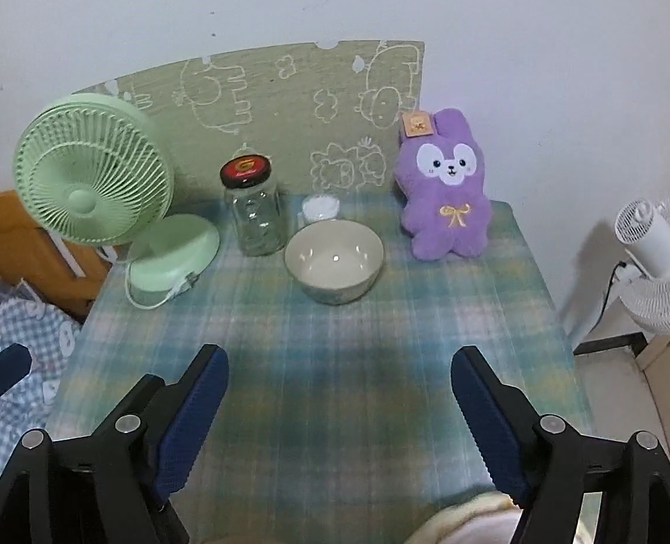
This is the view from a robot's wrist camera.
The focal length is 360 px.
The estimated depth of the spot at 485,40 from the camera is 40.9 centimeters.
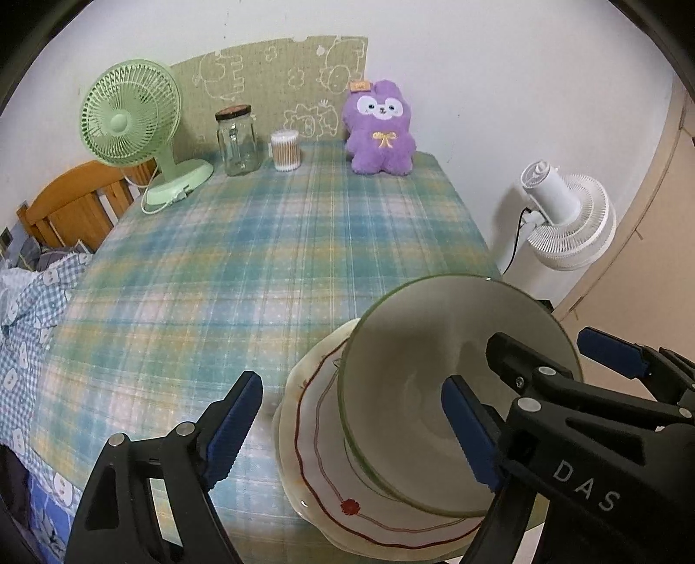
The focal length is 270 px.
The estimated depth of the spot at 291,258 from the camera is 32.5 centimeters.
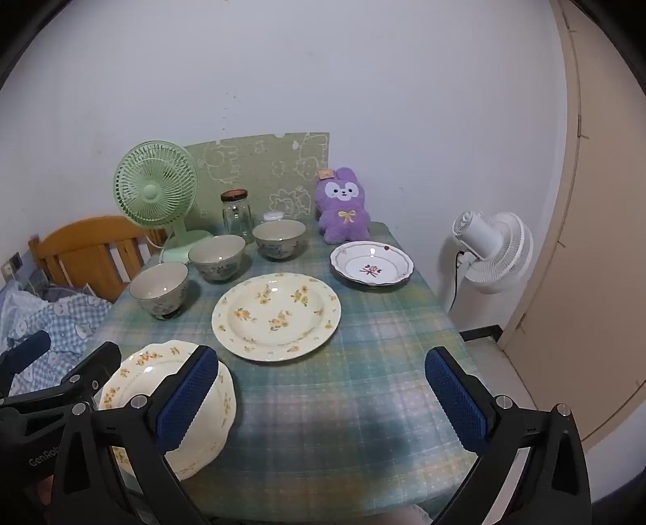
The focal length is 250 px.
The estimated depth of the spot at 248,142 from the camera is 61.0 centimeters.
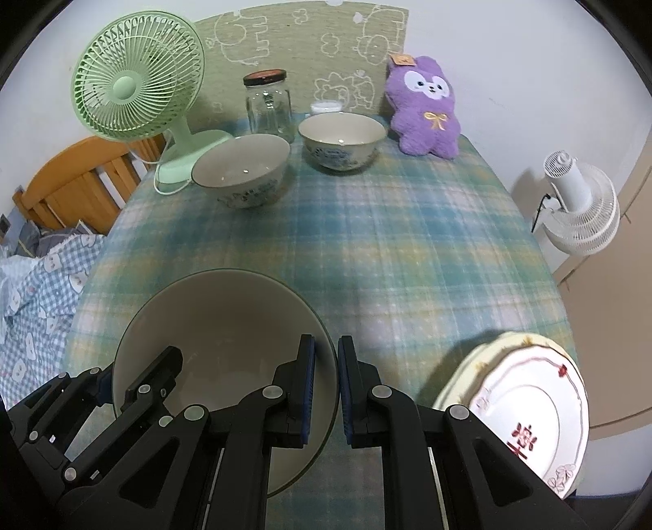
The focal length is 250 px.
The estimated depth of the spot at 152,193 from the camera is 35.3 centimeters.
